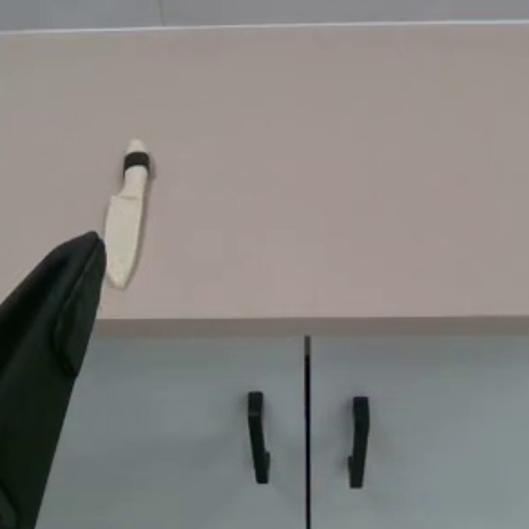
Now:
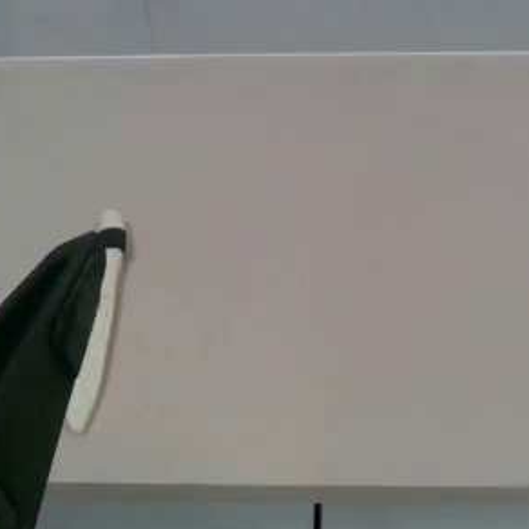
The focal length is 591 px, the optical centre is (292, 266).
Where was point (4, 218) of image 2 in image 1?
[46, 148]
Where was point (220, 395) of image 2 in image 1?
[230, 263]
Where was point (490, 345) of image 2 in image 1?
[445, 226]
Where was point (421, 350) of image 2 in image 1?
[390, 231]
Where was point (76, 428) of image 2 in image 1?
[118, 283]
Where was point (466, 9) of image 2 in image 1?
out of view
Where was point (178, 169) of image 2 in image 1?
[190, 111]
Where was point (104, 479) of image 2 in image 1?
[142, 317]
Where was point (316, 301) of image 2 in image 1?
[306, 200]
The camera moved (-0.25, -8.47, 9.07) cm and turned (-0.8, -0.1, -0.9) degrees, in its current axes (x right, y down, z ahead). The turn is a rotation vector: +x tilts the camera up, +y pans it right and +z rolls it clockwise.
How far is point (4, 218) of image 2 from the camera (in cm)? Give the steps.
Match in image 1: (46, 148)
Lens distortion: small
Without the rotation = (46, 148) rotated by (0.8, 0.1, 0.9) degrees = (48, 136)
Parallax in y = 136 - 218 = -82 px
Pixels from centre = 136 - 266 = -130 px
Depth = (focal length * move down - pixels from centre * move ahead) / parallax = (591 * (-8.47) - (-130) * 9.07) / (-82) = (-5005.77 - (-1179.1)) / (-82) = -3826.67 / (-82) = 46.7 cm
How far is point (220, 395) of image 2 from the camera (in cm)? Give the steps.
Match in image 1: (230, 263)
Lens distortion: small
Without the rotation = (230, 263) rotated by (0.8, 0.1, 0.9) degrees = (231, 254)
Parallax in y = 254 - 395 = -141 px
Pixels from centre = 254 - 266 = -12 px
Depth = (focal length * move down - pixels from centre * move ahead) / parallax = (591 * (-8.47) - (-12) * 9.07) / (-141) = (-5005.77 - (-108.84)) / (-141) = -4896.93 / (-141) = 34.7 cm
